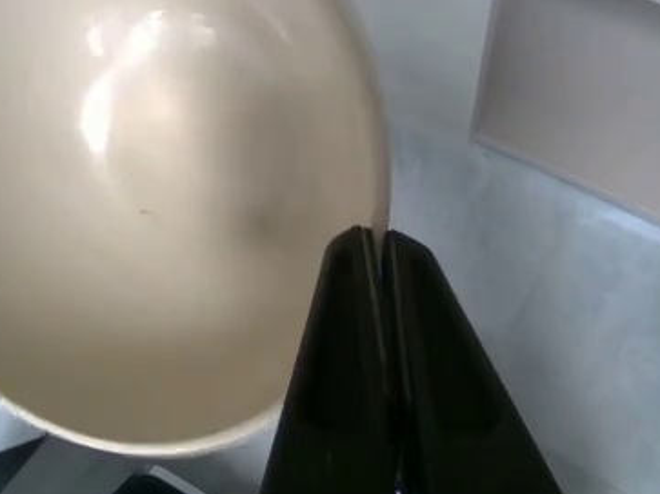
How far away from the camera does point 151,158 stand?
0.215 meters

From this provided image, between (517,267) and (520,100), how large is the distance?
18.7 centimetres

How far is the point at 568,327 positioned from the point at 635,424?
0.123 metres

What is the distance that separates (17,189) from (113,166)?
0.109 feet

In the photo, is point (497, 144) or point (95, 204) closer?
point (95, 204)

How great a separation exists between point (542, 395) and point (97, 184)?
57.2 cm

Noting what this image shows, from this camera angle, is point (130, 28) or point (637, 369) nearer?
point (130, 28)

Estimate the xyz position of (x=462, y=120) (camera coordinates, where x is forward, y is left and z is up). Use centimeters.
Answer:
(50.2, -11.1, 10.6)

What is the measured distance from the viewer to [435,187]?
0.696m

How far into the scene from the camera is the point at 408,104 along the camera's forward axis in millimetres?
521

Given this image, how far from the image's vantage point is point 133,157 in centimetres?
21.6

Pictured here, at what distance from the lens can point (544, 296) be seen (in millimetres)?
661

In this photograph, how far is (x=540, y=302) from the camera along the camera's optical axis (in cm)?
66.1

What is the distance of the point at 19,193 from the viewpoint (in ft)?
0.685

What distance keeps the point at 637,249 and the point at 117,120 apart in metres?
0.598

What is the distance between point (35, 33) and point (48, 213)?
60mm

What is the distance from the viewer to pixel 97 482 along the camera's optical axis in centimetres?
47.9

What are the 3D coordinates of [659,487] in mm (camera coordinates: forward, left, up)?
(618, -351, -257)

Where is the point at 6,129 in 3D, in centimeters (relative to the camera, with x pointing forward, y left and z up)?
(20.5, 11.1, 4.0)

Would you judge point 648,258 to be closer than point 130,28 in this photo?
No

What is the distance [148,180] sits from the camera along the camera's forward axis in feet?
0.710
